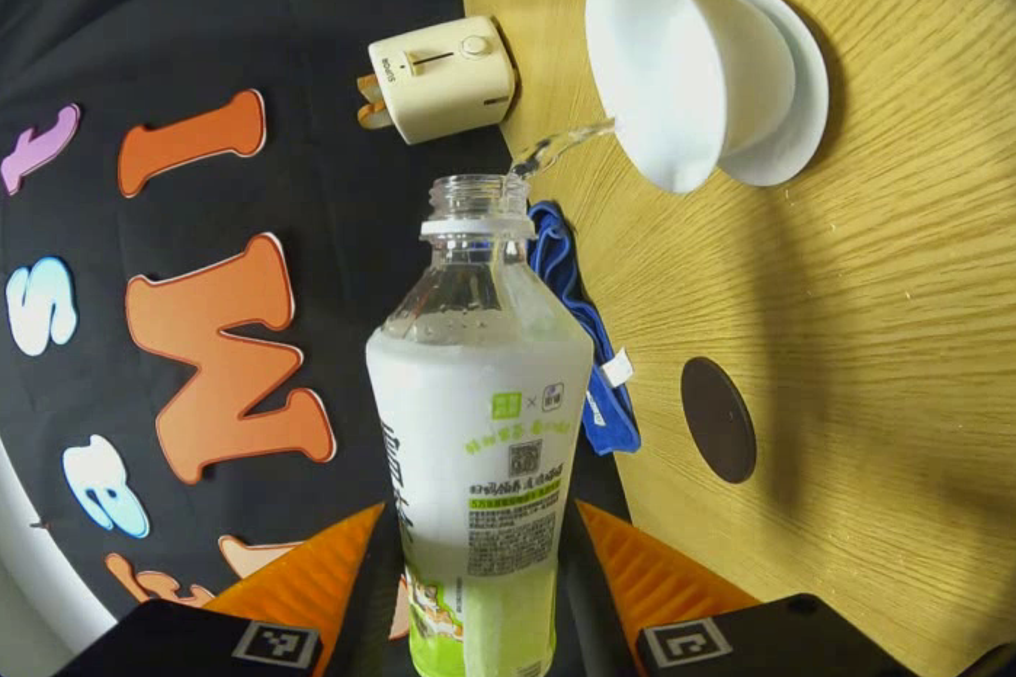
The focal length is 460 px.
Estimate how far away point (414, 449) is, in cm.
10.2
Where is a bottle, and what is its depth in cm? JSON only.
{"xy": [478, 352], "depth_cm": 9.4}
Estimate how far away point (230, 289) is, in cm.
61.1
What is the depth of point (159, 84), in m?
0.621
